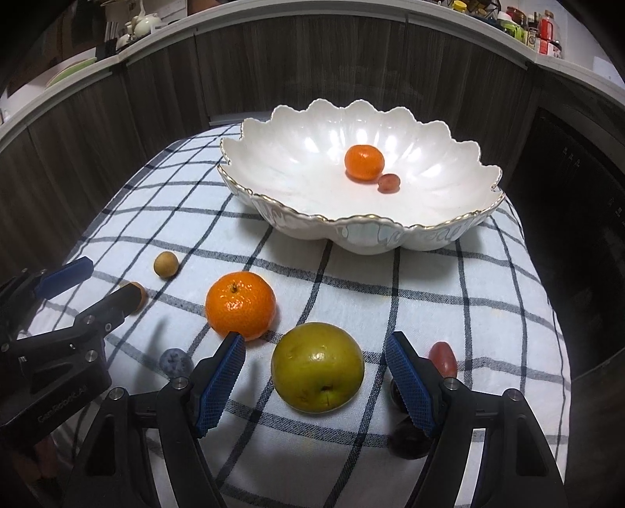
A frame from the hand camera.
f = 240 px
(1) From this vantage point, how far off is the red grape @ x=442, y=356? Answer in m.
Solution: 0.129
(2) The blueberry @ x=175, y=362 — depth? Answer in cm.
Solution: 12.5
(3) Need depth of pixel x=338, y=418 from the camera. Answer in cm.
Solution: 11.9
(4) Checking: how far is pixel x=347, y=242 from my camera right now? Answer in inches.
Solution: 5.9
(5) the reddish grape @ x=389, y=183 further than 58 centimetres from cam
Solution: No
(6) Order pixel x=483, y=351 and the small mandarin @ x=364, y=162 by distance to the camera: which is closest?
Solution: pixel x=483, y=351
